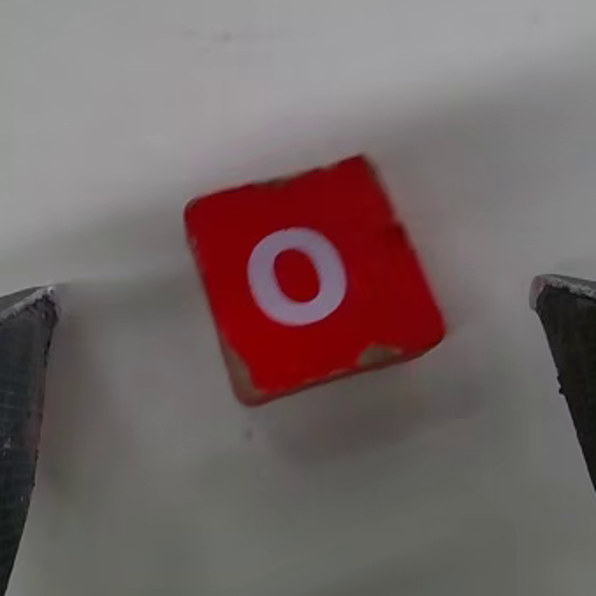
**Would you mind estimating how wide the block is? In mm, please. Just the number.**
30

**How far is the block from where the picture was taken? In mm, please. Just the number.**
97

